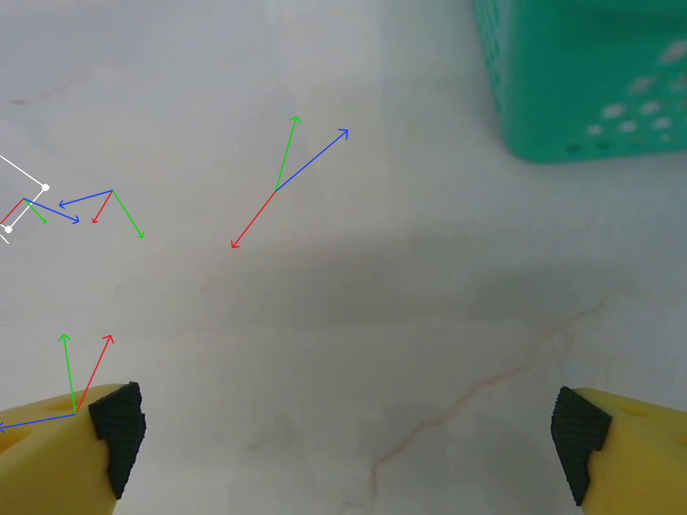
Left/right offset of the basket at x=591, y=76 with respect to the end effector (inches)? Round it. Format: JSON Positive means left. {"left_in": -3}
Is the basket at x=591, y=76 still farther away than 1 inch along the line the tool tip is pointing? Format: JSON {"result": true}
